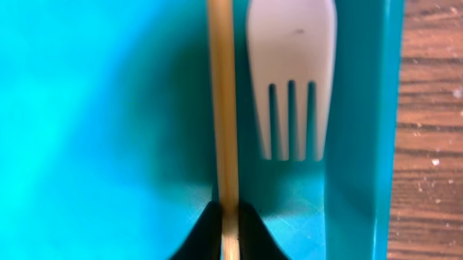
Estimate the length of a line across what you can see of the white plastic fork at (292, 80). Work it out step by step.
Physical span ≈ 2.5 cm
Opposite edges: (252, 80), (331, 80)
Span in the image = 331 − 252 = 79 px
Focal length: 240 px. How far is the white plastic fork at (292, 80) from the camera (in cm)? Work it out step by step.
Depth = focal length × physical span / span in the image = 240 × 2.5 / 79 = 7.6 cm
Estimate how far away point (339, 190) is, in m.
0.086
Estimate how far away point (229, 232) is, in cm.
9.3
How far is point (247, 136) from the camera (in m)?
0.086
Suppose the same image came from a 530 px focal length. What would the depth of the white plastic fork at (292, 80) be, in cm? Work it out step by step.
Depth = focal length × physical span / span in the image = 530 × 2.5 / 79 = 16.8 cm
